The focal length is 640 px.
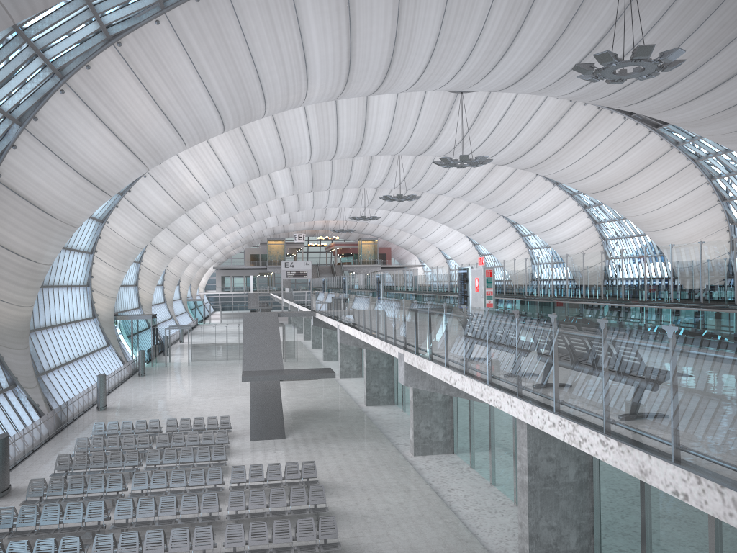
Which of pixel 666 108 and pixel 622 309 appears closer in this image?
pixel 622 309

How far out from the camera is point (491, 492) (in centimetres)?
1960

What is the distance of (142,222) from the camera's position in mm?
44644

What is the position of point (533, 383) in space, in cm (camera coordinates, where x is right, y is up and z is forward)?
(189, -122, 730)

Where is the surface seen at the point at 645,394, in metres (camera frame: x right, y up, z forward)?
(2.27, -0.97, 5.23)

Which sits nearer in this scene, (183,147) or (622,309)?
(622,309)

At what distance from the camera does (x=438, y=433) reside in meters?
24.0

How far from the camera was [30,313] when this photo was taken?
95.7ft

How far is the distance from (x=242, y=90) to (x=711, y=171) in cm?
3712

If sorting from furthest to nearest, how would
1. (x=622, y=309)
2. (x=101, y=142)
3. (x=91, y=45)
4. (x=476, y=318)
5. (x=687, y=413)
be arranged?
(x=101, y=142) → (x=91, y=45) → (x=622, y=309) → (x=476, y=318) → (x=687, y=413)

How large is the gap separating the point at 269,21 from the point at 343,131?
68.1 feet

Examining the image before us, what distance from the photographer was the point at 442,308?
10.7 m

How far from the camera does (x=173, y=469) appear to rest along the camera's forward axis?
68.7 ft

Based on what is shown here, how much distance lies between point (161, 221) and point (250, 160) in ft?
25.7

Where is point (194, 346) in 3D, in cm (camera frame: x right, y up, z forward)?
(-1386, -560, 5091)

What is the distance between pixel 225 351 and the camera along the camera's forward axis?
51.4 meters

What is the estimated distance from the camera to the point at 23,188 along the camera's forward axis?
2519 centimetres

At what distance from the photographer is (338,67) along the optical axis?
28.8 metres

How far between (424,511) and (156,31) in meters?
18.9

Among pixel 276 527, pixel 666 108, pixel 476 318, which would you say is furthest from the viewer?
pixel 666 108

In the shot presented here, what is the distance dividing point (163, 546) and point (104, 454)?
8283 millimetres

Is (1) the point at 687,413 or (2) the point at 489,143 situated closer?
(1) the point at 687,413

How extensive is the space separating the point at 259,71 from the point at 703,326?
21.2 metres
